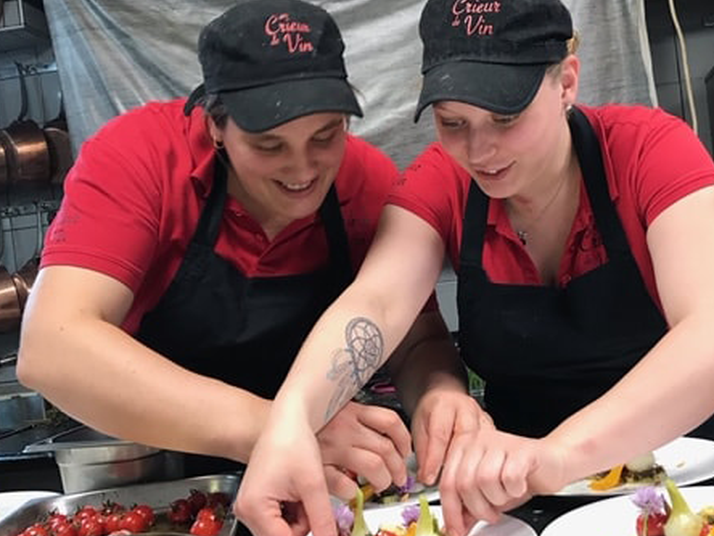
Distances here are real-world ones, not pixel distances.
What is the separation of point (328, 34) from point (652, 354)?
2.21ft

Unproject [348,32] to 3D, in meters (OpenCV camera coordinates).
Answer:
(-0.03, -0.79, 2.76)

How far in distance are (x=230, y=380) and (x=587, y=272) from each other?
73 cm

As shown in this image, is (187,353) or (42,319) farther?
(187,353)

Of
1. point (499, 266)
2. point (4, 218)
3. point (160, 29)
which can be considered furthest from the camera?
point (4, 218)

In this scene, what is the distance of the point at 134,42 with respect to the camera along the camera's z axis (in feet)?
9.52

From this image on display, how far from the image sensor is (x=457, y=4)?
119 cm

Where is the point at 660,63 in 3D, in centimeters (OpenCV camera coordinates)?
(110, -74, 288)

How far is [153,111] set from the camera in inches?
60.2

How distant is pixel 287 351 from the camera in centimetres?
161

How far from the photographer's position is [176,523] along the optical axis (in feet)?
4.39

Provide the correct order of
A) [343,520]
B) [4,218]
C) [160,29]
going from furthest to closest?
[4,218] > [160,29] > [343,520]

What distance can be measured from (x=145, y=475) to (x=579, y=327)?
2.78 ft

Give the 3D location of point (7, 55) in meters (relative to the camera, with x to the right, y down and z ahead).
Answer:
(-1.45, -0.88, 3.51)

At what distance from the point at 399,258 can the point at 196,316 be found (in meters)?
0.42

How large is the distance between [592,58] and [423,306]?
1464 mm

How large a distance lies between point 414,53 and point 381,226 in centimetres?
147

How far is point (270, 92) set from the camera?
120cm

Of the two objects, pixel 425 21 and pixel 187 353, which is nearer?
pixel 425 21

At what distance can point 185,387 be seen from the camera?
116cm

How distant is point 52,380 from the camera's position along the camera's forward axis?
3.98 ft

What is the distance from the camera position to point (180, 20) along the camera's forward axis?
2.88 meters

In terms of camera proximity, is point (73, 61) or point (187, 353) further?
point (73, 61)
